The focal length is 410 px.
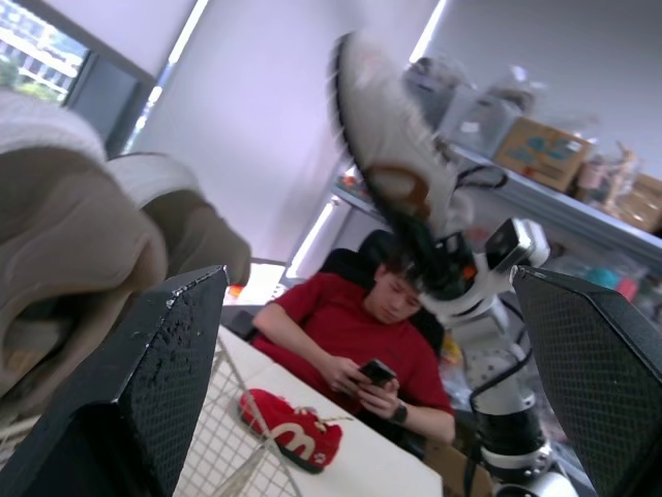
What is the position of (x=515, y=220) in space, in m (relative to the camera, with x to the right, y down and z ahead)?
(0.162, -0.025, 0.359)

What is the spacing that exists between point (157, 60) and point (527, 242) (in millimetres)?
1014

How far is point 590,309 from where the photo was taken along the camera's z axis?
0.07 meters

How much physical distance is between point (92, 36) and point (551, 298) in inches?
42.41

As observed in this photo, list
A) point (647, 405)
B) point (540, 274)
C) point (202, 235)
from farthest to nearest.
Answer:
1. point (202, 235)
2. point (540, 274)
3. point (647, 405)

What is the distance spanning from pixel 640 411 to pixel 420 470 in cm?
76.5

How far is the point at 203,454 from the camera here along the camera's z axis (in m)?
0.46

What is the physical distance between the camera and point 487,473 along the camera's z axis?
1.415 feet

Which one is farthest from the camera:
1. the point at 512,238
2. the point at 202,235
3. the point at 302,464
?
the point at 302,464

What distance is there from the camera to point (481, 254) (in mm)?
372

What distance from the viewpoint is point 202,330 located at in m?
0.09

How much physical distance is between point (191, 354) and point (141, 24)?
1109 mm

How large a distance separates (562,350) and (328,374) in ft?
3.23

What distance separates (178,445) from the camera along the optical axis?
0.233ft

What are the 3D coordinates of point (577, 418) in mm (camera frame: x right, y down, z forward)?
(46, 32, 76)

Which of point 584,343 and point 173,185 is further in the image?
point 173,185

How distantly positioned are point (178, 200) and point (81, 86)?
0.98m

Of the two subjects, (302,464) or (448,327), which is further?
(302,464)

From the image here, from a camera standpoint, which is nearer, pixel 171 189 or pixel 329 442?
pixel 171 189

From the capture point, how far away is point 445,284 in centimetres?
35.6

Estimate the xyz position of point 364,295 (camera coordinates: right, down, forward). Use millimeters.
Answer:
(99, 145, 1261)

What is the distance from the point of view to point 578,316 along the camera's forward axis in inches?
3.02

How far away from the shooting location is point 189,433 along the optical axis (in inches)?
3.03
